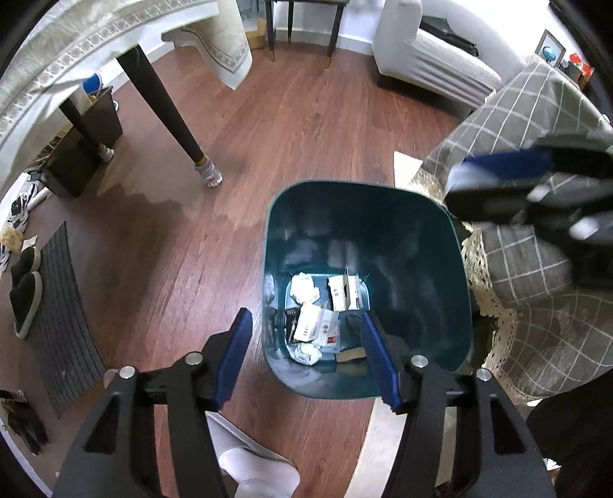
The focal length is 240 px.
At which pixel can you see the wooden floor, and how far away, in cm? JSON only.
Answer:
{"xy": [306, 126], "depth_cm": 70.6}

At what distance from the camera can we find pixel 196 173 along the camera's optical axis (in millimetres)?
598

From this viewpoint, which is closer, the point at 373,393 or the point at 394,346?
the point at 394,346

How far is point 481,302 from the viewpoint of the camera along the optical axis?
8.78 inches

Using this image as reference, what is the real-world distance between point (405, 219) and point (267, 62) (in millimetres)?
1195

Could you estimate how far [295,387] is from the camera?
7.11 inches

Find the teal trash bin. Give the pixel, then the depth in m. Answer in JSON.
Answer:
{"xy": [452, 268], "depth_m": 0.248}

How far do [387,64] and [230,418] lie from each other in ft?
4.39

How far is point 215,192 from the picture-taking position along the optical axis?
0.58m

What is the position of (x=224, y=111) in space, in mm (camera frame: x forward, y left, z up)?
(722, 299, 530)

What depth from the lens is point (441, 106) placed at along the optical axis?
35.47 inches

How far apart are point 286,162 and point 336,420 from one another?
2.158 ft

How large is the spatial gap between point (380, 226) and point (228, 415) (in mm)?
459

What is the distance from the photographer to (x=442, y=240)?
0.871ft

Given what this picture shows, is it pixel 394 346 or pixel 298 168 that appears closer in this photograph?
pixel 394 346

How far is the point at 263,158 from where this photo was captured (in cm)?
63.4

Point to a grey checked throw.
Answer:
(536,268)

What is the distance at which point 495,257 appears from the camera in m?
0.19

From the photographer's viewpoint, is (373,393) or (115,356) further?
(115,356)

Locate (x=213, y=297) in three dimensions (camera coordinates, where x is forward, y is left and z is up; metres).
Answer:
(0.475, 0.196, -0.093)
